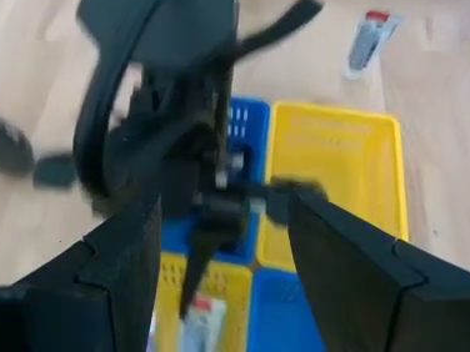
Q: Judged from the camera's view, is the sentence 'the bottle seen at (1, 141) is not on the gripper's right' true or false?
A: True
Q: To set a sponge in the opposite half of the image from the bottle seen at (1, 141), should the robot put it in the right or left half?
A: Right
